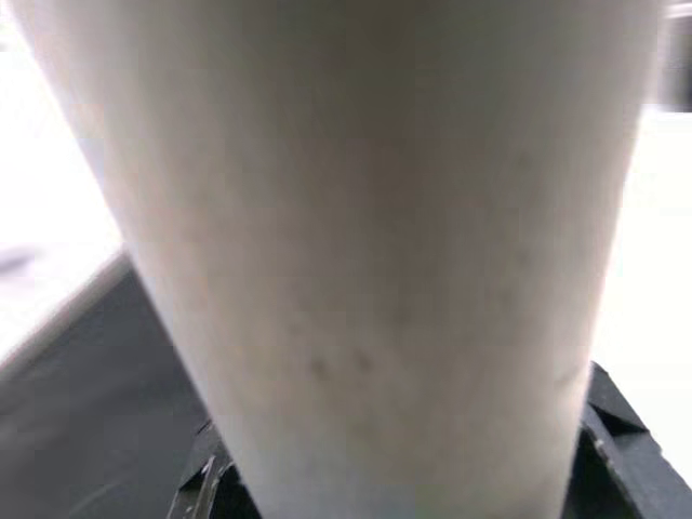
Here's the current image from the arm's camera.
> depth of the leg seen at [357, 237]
1.7 in
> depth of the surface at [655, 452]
2.4 in
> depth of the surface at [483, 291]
1.9 in
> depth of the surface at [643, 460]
2.4 in
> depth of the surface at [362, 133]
1.6 in
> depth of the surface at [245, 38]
1.5 in
